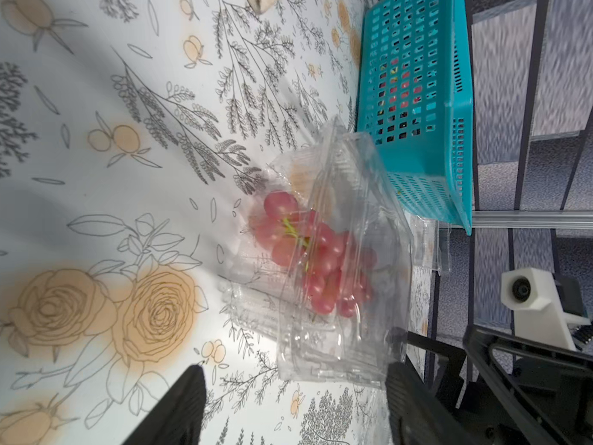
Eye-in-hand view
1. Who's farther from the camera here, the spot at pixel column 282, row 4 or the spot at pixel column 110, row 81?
spot at pixel column 282, row 4
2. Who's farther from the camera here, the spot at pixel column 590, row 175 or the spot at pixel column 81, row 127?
spot at pixel column 590, row 175
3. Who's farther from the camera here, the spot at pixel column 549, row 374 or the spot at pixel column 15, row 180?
spot at pixel column 549, row 374
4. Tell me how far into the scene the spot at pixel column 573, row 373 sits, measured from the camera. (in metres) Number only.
0.164
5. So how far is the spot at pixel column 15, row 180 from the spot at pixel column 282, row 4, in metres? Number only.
0.207
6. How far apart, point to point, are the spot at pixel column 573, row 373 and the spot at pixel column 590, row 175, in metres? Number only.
0.719
